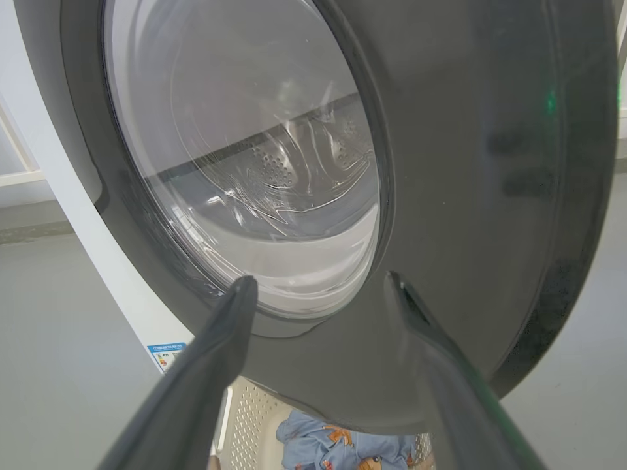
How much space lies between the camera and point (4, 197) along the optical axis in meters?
1.411

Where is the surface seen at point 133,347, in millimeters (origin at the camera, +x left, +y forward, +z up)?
(400, 743, -253)

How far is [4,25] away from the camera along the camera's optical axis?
31.5 centimetres

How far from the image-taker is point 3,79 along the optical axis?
13.51 inches

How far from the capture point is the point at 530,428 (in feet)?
1.582

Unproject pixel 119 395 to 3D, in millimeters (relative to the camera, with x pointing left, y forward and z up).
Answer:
(372, 639, -310)

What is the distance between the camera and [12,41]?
1.058ft

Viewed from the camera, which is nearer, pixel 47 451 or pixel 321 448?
pixel 321 448

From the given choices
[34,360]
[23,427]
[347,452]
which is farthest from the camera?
[34,360]

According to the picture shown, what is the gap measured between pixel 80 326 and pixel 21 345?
0.133m

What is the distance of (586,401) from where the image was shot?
500 millimetres

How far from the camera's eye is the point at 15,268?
45.02 inches

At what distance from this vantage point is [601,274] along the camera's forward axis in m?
0.748

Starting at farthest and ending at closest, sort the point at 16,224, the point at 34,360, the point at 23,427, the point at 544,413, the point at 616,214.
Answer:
the point at 16,224 → the point at 616,214 → the point at 34,360 → the point at 23,427 → the point at 544,413

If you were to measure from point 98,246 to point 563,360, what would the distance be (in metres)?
0.797

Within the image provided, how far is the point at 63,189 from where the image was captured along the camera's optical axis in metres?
0.411

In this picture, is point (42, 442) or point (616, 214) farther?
point (616, 214)

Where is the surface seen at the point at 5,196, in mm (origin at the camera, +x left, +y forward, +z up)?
(1328, 1409, 168)

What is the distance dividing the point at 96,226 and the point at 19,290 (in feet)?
2.860

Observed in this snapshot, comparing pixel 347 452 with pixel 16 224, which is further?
pixel 16 224

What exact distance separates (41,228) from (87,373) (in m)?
0.892

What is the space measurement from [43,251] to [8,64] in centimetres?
114.6

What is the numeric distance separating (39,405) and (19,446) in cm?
8.2
